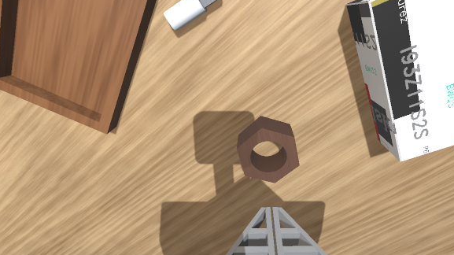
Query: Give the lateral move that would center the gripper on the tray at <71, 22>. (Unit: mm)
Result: 116mm to the left.
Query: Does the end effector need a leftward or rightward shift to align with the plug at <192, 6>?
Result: Left.
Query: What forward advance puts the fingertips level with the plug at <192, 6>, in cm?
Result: 7.8cm.
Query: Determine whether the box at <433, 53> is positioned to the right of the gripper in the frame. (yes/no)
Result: Yes.
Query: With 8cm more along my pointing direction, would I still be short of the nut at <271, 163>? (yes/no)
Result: No.
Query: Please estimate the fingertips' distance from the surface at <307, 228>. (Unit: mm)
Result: 133mm.
